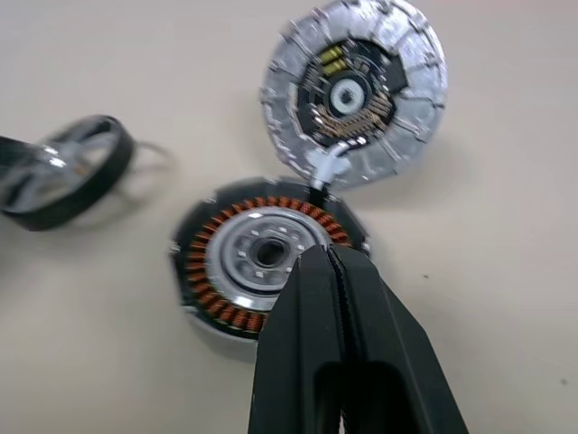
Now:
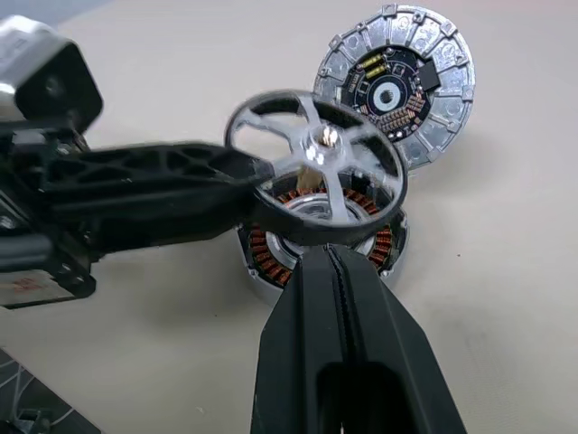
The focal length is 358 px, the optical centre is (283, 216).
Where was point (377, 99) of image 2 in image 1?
[336, 98]
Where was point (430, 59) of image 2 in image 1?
[396, 55]
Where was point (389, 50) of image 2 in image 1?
[351, 42]
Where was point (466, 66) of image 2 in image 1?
[437, 65]
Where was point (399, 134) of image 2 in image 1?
[362, 140]
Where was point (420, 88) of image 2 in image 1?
[385, 88]
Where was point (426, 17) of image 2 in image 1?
[393, 6]
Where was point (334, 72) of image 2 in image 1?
[287, 66]
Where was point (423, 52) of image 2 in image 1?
[388, 47]
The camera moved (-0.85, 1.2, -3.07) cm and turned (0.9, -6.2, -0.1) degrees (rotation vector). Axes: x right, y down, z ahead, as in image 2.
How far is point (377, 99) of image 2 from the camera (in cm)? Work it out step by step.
Match in image 1: (336, 98)
Lens distortion: small
Corrected for the turn = (336, 98) rotated by (-0.9, 6.2, 0.1) degrees = (376, 102)
Shift in y = 102 - 99 = 3 px, too small to triangulate
Depth by eye ≈ 20.6 cm
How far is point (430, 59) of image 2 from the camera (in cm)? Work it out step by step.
Match in image 1: (396, 55)
Lens distortion: small
Corrected for the turn = (396, 55) rotated by (-0.9, 6.2, 0.1) degrees = (440, 55)
Shift in x = 440 - 430 = 10 px
Pixels from centre = 440 - 283 = 157 px
Depth = (focal length × move right - pixels from centre × move ahead) / shift = (358 × (-0.85) - 157 × (-3.07)) / 10 = (-304.3 - (-481.99)) / 10 = 177.69 / 10 = 17.8 cm
